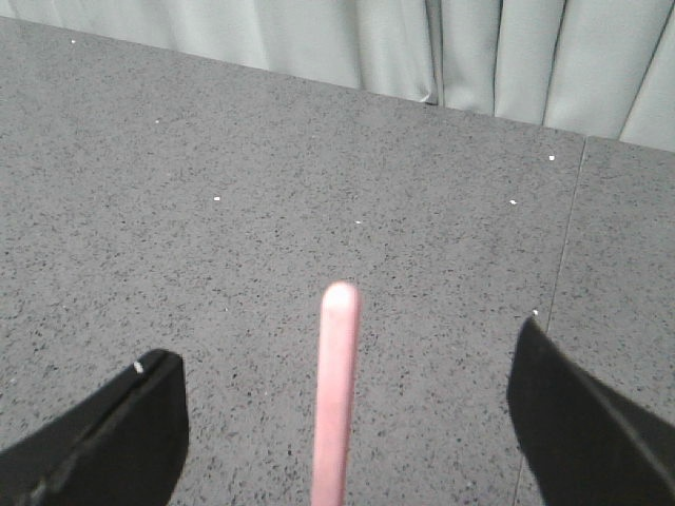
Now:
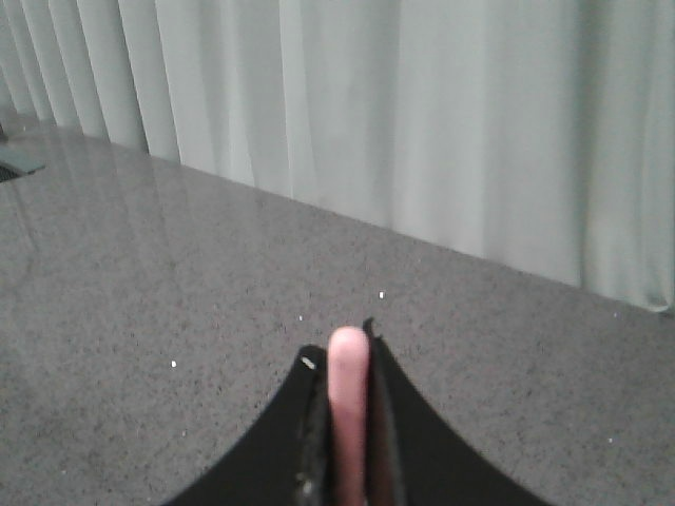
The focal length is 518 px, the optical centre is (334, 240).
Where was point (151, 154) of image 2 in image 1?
out of view
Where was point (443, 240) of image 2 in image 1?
[230, 56]
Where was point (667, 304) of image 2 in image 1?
[428, 93]
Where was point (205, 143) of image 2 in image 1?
out of view
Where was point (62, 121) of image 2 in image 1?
out of view
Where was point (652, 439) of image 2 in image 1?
[393, 215]
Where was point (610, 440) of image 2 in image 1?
[357, 222]
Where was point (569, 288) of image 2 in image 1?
[347, 90]
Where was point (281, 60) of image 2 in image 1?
out of view
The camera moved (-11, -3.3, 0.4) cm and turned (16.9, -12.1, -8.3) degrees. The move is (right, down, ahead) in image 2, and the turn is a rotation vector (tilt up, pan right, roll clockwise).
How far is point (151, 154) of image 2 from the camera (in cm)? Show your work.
Same point in image 1: out of view, so can't triangulate
Depth: about 104.2 cm
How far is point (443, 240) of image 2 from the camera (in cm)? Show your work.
Same point in image 1: (230, 56)
Lens distortion: small
Corrected for the turn = (230, 56) rotated by (-16.9, 12.1, 8.3) degrees = (359, 213)
Disparity in x = 359 - 443 = -84 px
Pixels from centre = 359 - 334 = 25 px
Depth = (focal length * move right - pixels from centre * move ahead) / disparity = (518 * (-11) - 25 * 0.4) / (-84) = (-5698 - 10) / (-84) = -5708 / (-84) = 68.0 cm
